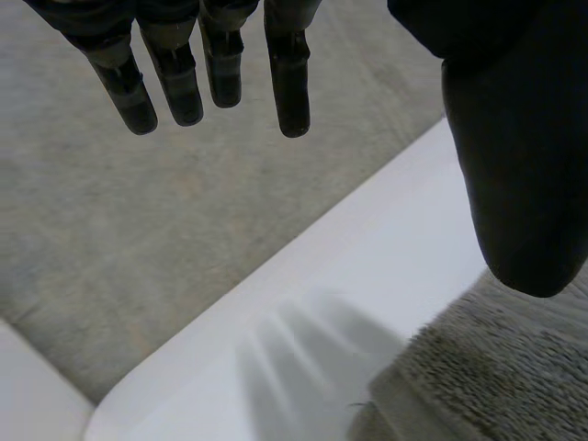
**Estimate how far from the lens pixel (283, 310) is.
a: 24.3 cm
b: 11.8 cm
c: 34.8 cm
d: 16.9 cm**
c

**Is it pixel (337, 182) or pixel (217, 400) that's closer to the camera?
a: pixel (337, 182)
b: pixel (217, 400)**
b

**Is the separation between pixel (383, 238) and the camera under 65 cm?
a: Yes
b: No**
a

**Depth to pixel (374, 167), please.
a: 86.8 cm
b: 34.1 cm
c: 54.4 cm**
c

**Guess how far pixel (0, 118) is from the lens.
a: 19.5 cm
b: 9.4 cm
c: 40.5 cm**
c

